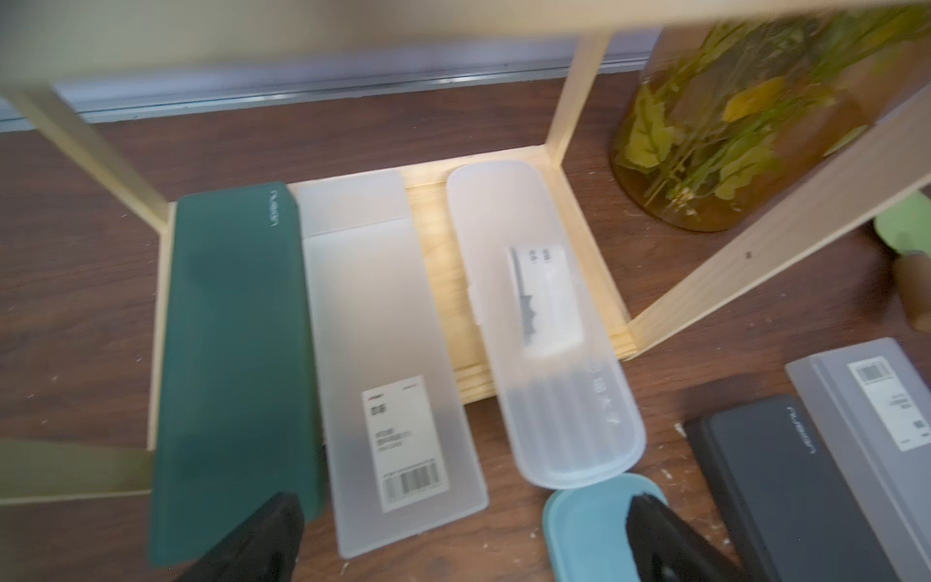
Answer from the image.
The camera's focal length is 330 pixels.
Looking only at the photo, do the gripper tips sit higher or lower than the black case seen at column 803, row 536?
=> In the photo, the gripper tips appear higher than the black case seen at column 803, row 536.
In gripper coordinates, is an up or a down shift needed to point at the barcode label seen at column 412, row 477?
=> Move down.
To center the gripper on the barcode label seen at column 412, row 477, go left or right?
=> Hmm, left.
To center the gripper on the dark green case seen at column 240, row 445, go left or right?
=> Hmm, left.
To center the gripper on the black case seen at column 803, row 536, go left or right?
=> Hmm, right.
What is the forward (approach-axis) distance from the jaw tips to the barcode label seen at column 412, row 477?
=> Close to 2in.
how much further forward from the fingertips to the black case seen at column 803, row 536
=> The black case seen at column 803, row 536: 2in.
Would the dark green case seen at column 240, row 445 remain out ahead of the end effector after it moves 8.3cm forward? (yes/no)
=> no
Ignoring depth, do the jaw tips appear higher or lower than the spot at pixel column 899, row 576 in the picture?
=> The jaw tips are higher in the picture.
